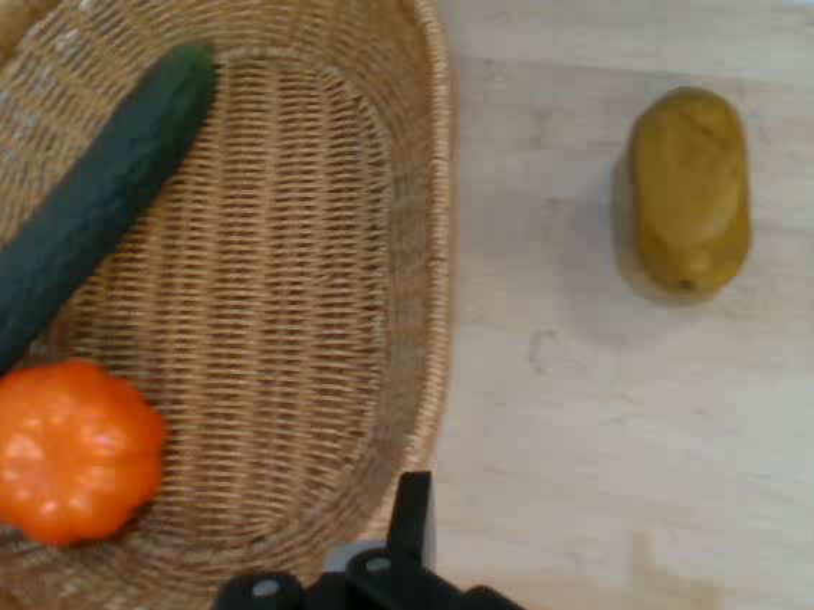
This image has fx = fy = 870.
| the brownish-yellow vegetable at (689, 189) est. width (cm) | 4.8 |
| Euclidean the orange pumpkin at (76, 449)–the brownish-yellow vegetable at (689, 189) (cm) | 28.3 |
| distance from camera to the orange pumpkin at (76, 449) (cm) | 37.6 |
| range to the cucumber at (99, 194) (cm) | 41.3 |
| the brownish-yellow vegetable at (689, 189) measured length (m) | 0.091 |
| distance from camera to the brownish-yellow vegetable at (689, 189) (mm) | 365 |
